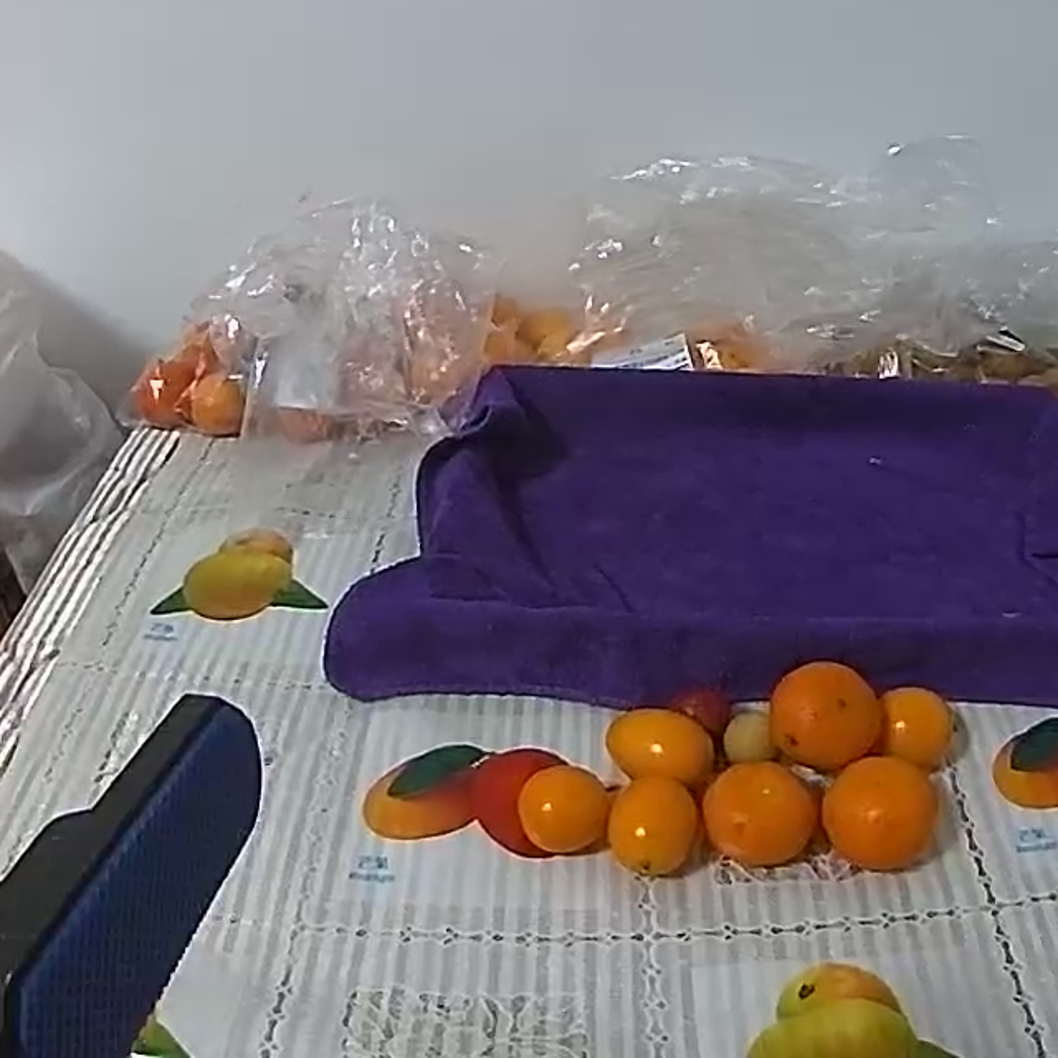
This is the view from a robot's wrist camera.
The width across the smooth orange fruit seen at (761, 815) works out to 4.0 cm.
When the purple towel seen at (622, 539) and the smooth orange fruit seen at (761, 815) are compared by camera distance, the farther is the purple towel.
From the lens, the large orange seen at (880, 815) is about 32.7 cm away.
